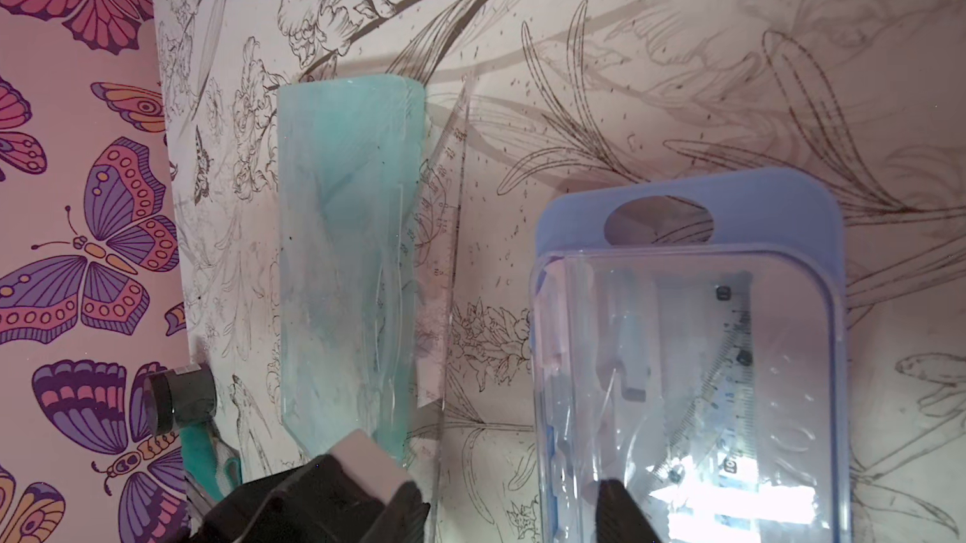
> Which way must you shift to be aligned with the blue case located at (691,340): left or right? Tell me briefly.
From what I can see, right.
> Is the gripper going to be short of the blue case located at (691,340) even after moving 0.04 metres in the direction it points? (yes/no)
Yes.
